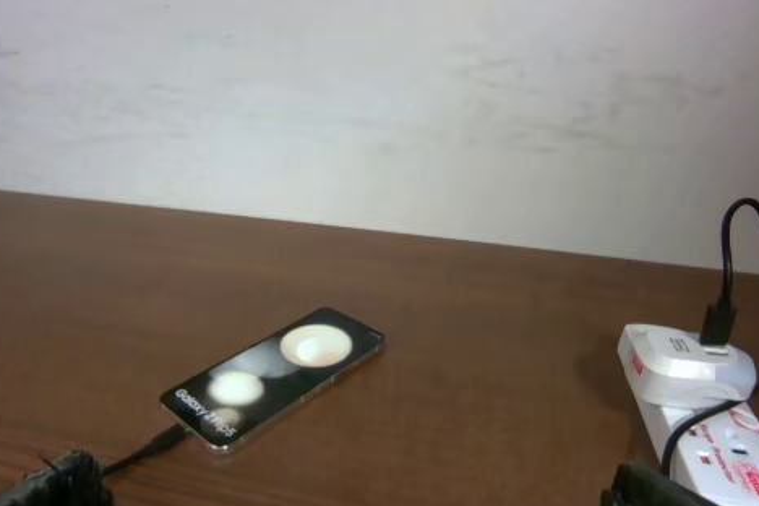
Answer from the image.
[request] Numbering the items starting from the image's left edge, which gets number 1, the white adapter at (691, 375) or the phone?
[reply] the phone
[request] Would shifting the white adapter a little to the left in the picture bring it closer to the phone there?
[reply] yes
